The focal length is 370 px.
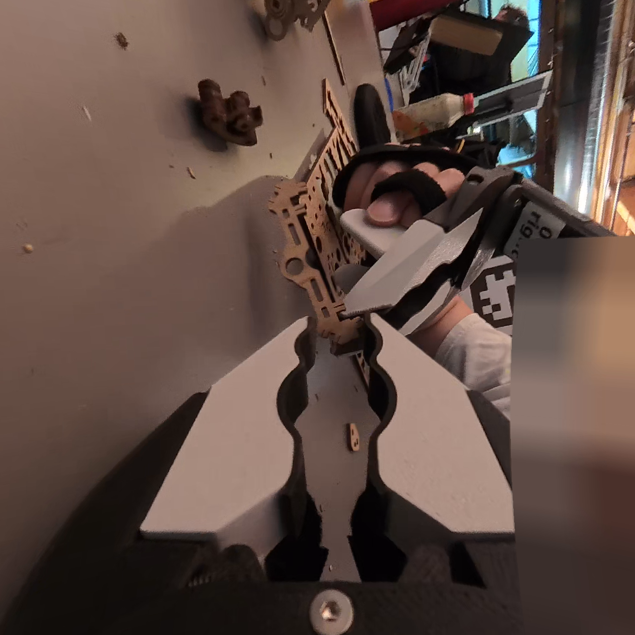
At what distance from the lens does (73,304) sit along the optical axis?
95 millimetres

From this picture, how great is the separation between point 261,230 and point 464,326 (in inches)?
12.40

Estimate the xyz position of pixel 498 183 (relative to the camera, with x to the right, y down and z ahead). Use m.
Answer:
(0.096, -0.069, 0.198)

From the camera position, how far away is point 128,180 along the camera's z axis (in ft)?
0.387

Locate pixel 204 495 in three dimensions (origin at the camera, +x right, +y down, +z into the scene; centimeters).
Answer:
(-2.1, 3.4, 6.9)

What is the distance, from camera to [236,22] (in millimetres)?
198

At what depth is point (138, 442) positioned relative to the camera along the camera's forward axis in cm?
10.3

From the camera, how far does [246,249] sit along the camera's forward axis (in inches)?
6.75

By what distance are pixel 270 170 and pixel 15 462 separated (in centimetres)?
17.1

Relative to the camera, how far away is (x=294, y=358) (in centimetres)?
10.8

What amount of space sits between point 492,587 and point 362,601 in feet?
0.067

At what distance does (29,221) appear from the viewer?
9.0cm

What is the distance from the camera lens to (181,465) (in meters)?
0.075

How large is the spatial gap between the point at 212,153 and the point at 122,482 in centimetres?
13.1

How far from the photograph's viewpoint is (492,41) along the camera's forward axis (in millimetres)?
1172

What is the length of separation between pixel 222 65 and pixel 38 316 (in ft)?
0.474

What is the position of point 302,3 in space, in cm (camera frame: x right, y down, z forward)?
(-0.7, -16.8, 22.2)
